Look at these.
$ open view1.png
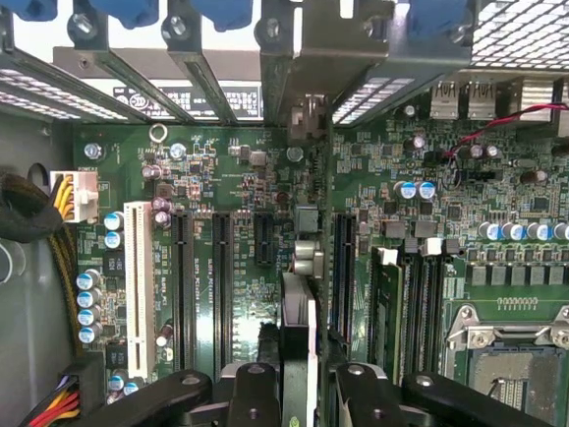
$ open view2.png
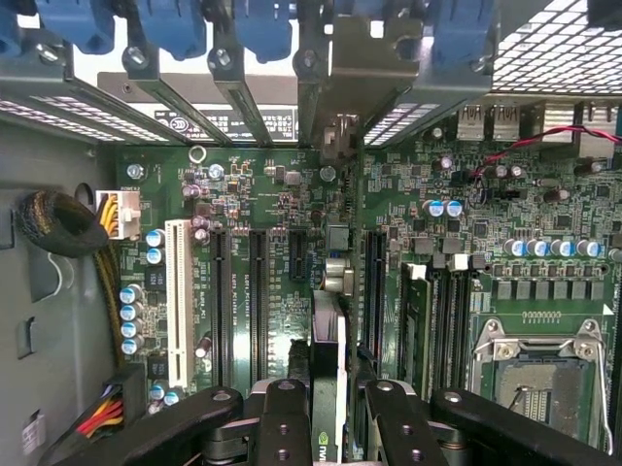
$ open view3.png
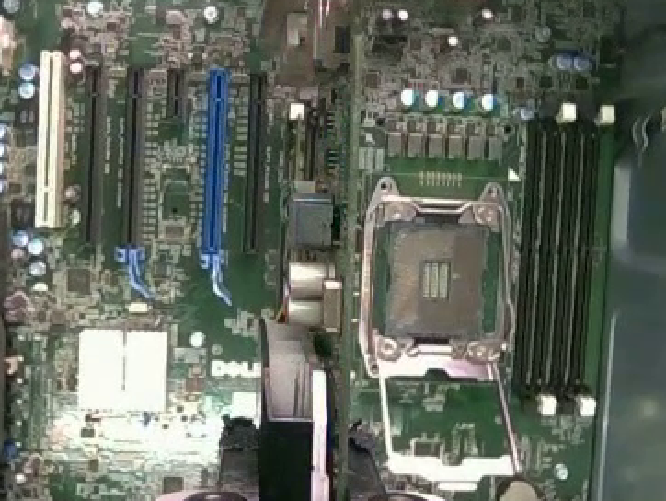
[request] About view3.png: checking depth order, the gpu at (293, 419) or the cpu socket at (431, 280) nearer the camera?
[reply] gpu
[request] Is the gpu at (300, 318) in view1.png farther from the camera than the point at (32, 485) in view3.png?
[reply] no
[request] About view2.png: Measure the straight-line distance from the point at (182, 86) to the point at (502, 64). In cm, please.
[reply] 10.6
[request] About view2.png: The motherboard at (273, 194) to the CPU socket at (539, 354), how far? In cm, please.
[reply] 17.2
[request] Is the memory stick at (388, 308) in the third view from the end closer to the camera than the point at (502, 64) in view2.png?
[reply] no
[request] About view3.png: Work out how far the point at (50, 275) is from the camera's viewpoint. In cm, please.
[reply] 35.6
